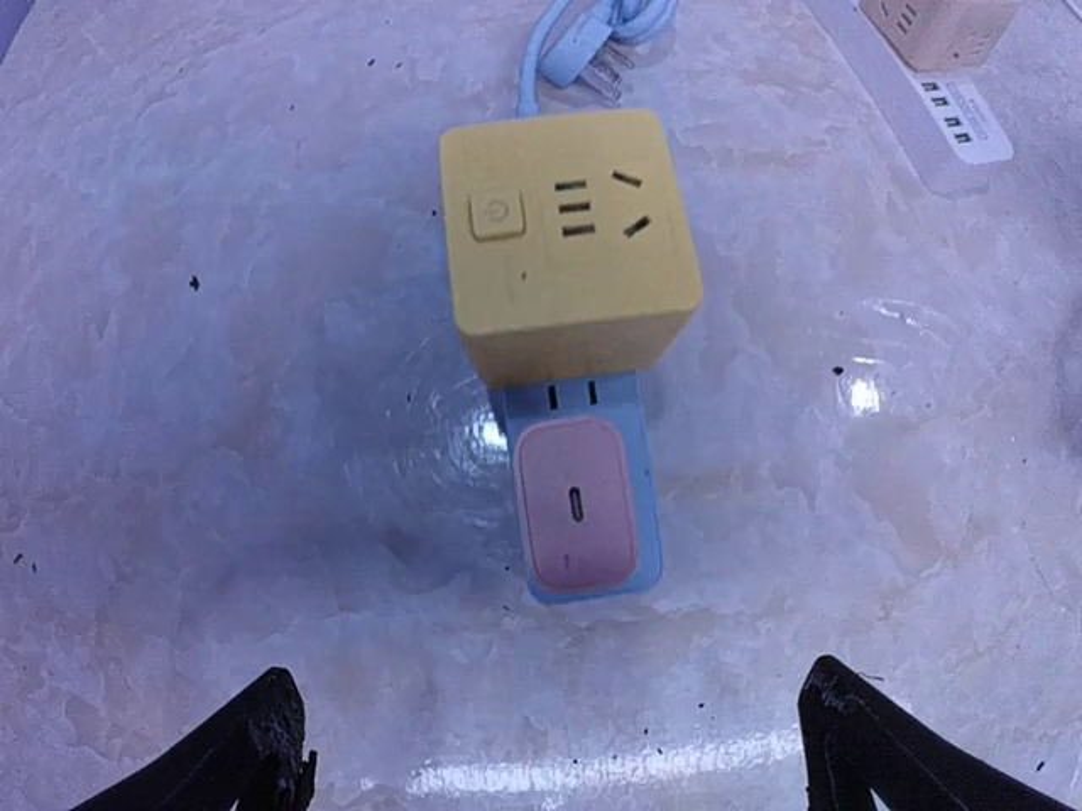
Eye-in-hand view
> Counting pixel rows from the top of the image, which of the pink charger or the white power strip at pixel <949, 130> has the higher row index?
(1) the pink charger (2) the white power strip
1
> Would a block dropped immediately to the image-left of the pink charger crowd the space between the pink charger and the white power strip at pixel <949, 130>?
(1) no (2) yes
1
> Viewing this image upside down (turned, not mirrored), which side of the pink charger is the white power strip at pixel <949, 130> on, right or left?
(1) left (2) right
1
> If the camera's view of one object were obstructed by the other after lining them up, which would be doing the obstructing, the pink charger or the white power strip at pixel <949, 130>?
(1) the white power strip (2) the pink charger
2
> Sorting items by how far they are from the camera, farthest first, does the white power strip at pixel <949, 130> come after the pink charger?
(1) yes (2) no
2
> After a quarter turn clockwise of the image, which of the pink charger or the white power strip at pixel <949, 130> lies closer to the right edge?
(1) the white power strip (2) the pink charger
1
